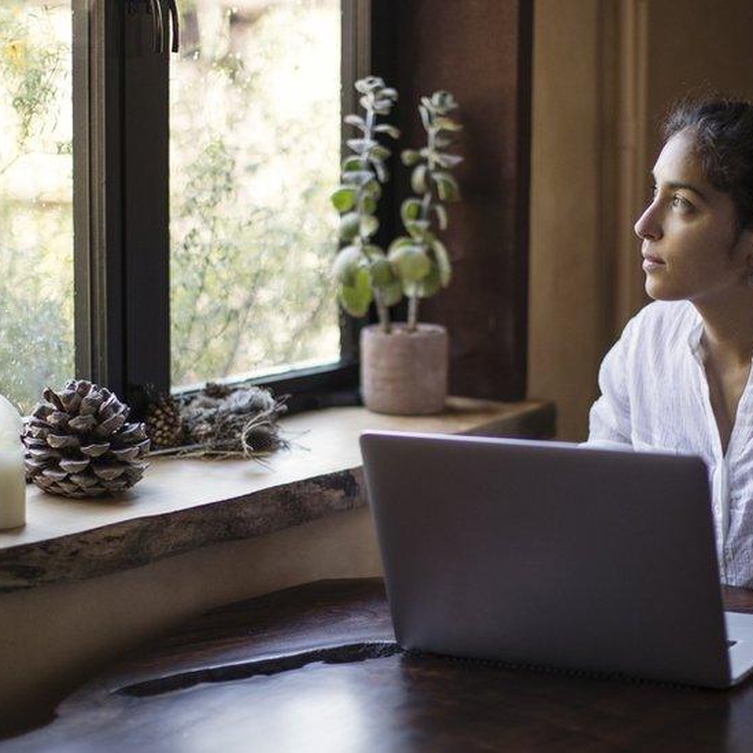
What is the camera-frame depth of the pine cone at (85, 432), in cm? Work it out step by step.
Opposite edges: (21, 439), (149, 439)
Physical size across the line of sight ≈ 16.4 cm
Size in the image = 149 − 21 = 128 px
Focal length ≈ 1490 px
Distance from the camera = focal length × physical size ÷ size in the image = 1490 × 16.4 ÷ 128 = 190.9 cm
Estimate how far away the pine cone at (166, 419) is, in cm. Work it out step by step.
Opposite edges: (164, 395), (164, 449)
Physical size across the line of sight ≈ 7.9 cm
Size in the image = 449 − 395 = 54 px
Distance from the camera = focal length × physical size ÷ size in the image = 1490 × 7.9 ÷ 54 = 218.0 cm
